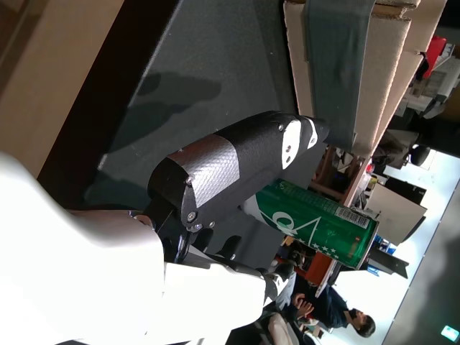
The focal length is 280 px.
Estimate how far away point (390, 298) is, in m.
4.514
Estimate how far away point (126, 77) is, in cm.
14.1
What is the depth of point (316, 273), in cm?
150.3
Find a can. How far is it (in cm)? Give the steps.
Pixel: (339, 233)
Edge pixels: (299, 240), (321, 196)
Span in the image = √((321 − 299)² + (240 − 196)²) = 49 px
True span ≈ 4.8 cm
Depth = focal length × true span / span in the image = 280 × 4.8 / 49 = 27.4 cm
